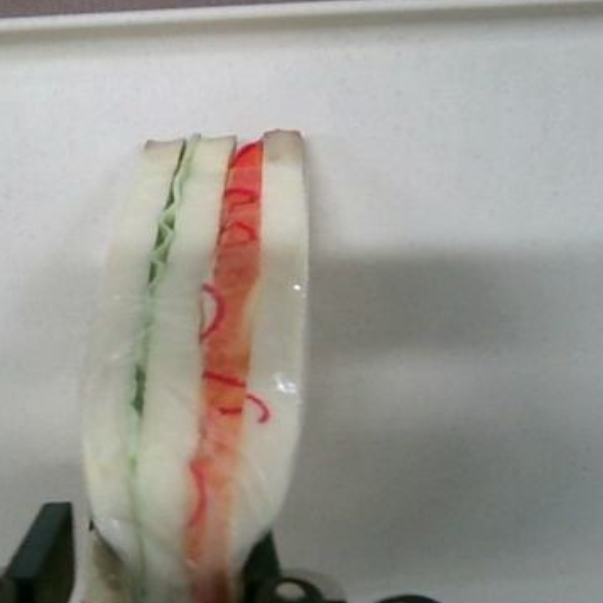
* **required lateral move for the sandwich @ (198, 402):** Right
* **the sandwich @ (198, 402) camera distance:** 5.6 in
